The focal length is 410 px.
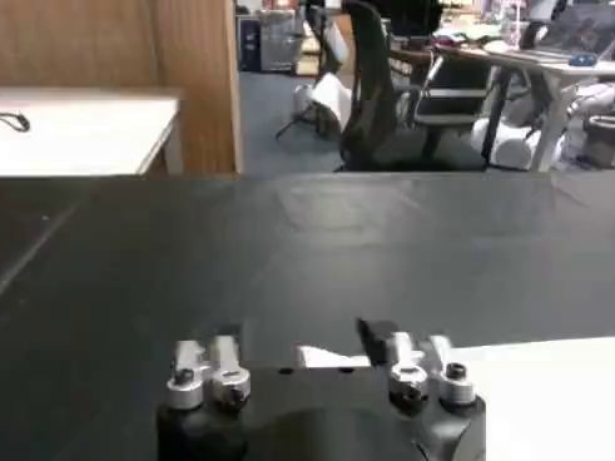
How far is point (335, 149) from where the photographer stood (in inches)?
127.90

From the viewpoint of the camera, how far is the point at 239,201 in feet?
1.483

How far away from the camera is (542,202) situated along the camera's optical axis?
465 millimetres

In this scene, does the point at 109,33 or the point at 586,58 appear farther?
the point at 586,58

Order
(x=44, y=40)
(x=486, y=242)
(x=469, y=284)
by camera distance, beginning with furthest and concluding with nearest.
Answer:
(x=44, y=40)
(x=486, y=242)
(x=469, y=284)

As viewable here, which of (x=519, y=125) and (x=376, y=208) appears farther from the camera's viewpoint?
(x=519, y=125)

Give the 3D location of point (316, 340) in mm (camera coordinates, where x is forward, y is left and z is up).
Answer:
(277, -6, -73)

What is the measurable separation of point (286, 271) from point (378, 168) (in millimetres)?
1308

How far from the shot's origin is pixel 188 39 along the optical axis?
3.237 feet

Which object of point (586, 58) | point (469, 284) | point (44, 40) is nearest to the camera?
point (469, 284)

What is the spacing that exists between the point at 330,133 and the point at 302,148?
47.2 centimetres

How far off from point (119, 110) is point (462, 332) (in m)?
0.800

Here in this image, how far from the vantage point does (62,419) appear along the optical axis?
21.7cm

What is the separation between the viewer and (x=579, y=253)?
0.378m

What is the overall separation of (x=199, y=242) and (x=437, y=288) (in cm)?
21.0

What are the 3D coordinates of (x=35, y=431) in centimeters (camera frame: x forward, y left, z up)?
(21.0, 14.4, -10.6)

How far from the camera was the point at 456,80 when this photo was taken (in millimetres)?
3760

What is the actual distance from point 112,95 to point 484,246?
2.955ft

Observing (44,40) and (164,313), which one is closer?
(164,313)

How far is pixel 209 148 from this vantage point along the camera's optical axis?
104.3cm

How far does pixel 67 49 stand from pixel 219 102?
52.8 centimetres

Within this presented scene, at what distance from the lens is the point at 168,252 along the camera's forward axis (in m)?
0.360

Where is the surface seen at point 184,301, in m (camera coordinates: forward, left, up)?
(0.305, 0.092, -0.053)
